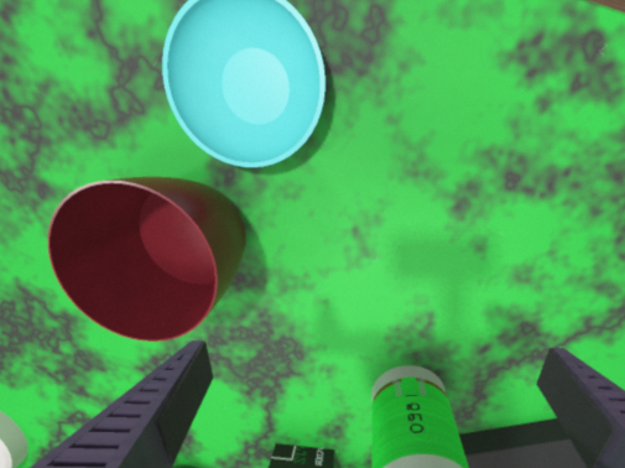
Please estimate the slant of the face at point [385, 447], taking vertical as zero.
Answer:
0 deg.
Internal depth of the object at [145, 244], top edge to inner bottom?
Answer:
6.8 centimetres.
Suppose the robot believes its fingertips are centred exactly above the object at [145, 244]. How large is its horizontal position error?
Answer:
13.4 centimetres.
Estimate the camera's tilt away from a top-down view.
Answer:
18 deg.
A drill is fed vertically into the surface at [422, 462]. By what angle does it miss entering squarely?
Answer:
90 deg.
